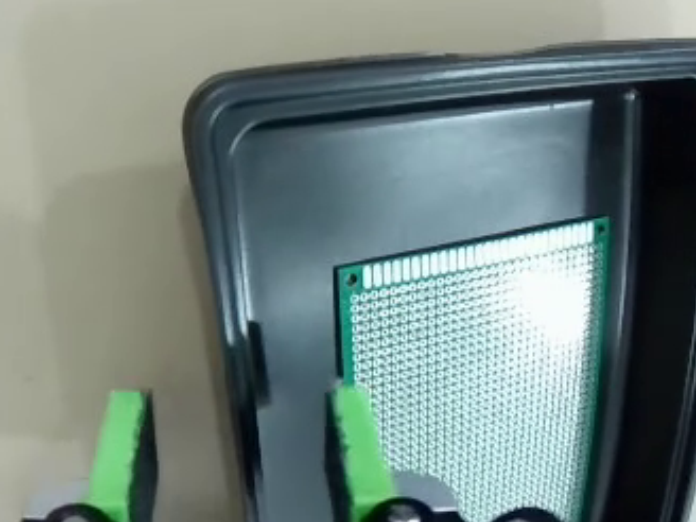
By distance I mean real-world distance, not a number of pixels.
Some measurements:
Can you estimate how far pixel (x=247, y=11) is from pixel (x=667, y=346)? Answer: Roughly 14.6 centimeters.
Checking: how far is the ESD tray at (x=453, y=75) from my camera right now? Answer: Roughly 14.4 centimeters from the viewpoint.
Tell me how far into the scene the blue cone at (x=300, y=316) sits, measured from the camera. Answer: This image doesn't seem to have a blue cone in it.
